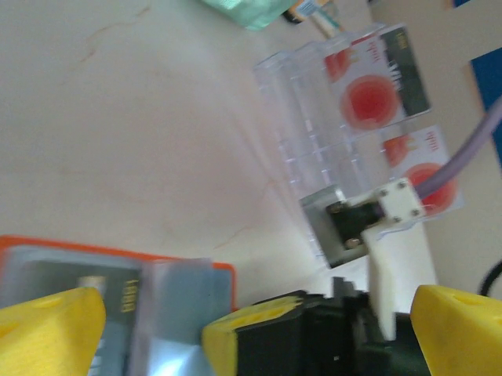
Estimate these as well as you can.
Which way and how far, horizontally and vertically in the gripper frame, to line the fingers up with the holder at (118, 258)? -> Left: 7.6 cm; down: 3.7 cm
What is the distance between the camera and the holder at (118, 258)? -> Roughly 17.0 cm
